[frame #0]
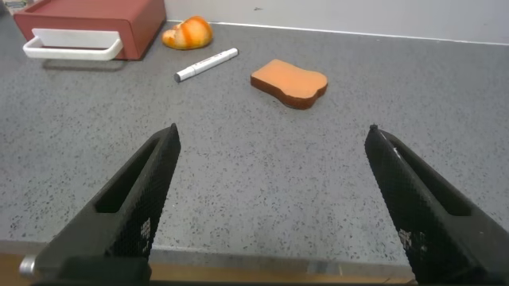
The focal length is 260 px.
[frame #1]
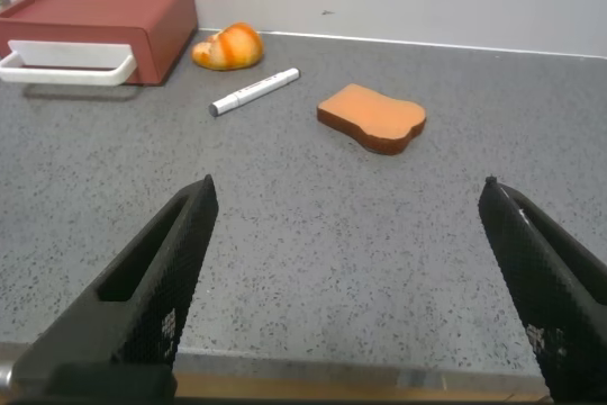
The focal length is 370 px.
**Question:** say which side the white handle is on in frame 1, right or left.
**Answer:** Left.

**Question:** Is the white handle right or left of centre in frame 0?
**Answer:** Left.

